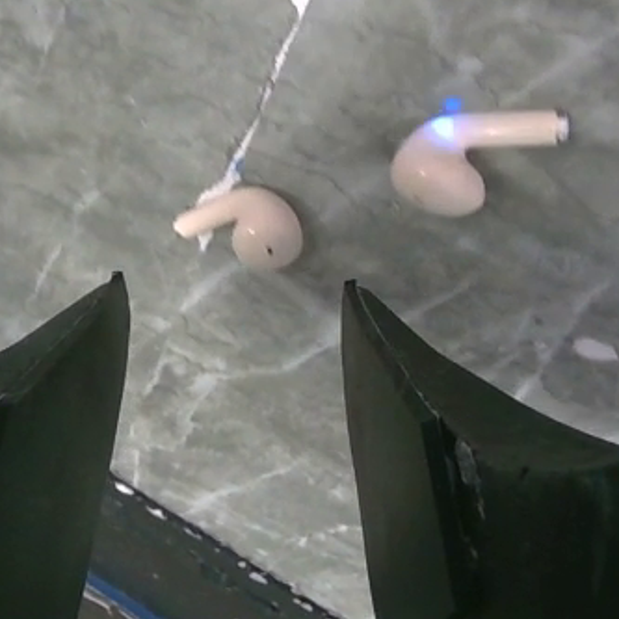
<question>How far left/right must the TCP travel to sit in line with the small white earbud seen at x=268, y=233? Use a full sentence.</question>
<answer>To line the gripper up with the small white earbud seen at x=268, y=233, it needs to move 0.7 cm to the right.</answer>
